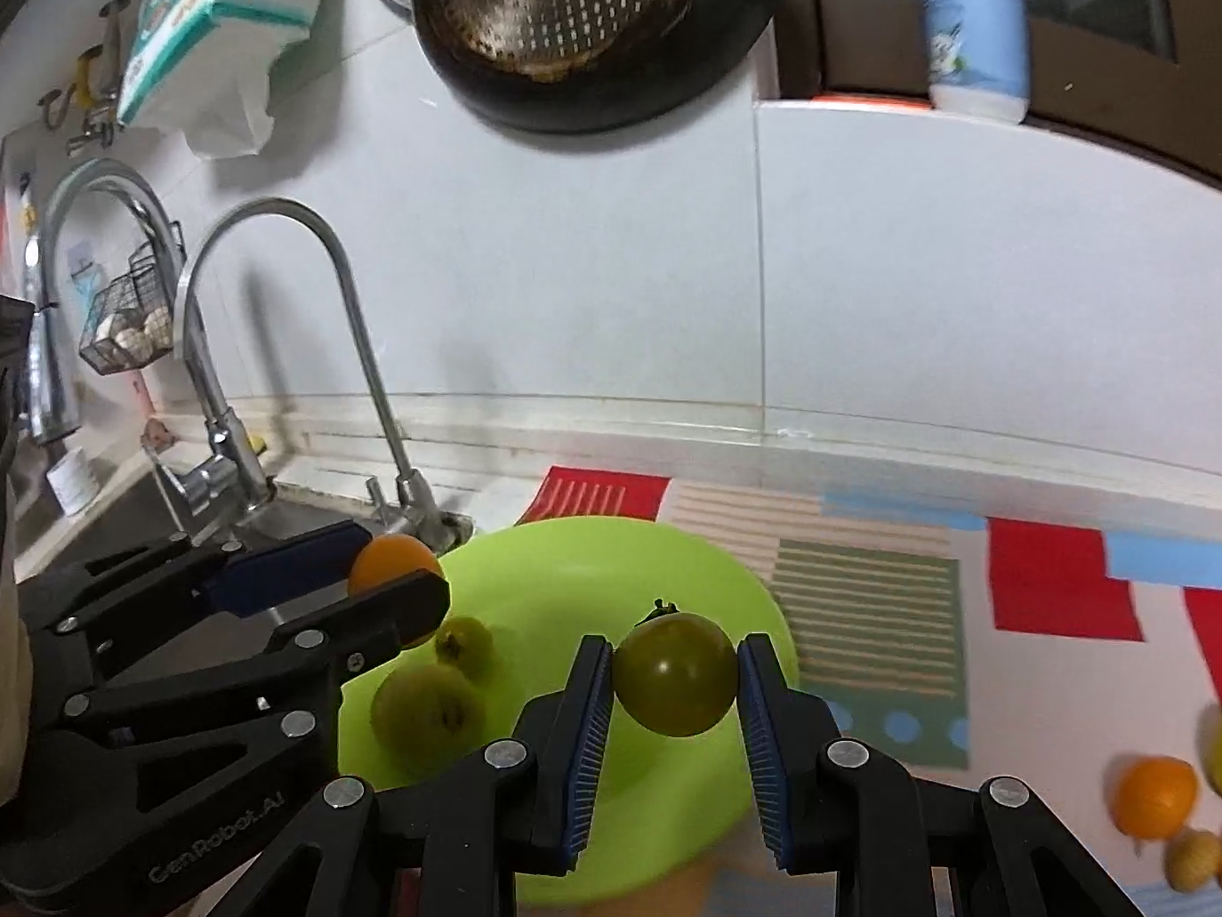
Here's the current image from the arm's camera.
Does moving the dark green fruit seen at 461,643 to where the dark green tomato seen at 673,671 is mean moving it farther from the camera or closer to the camera?
Closer
Moving the dark green tomato seen at 673,671 so it sits at the yellow-green fruit seen at 426,711: farther from the camera, or closer to the camera?
Farther
To reach the dark green fruit seen at 461,643, does the dark green tomato seen at 673,671 need to go left or right, judging by the image?
Left
To reach the dark green tomato seen at 673,671, does the yellow-green fruit seen at 426,711 need to go left or right, judging by the image?
Right
Based on the photo, is the dark green tomato seen at 673,671 narrow enough to grip with fingers that open to 50 mm? Answer yes or no.
Yes
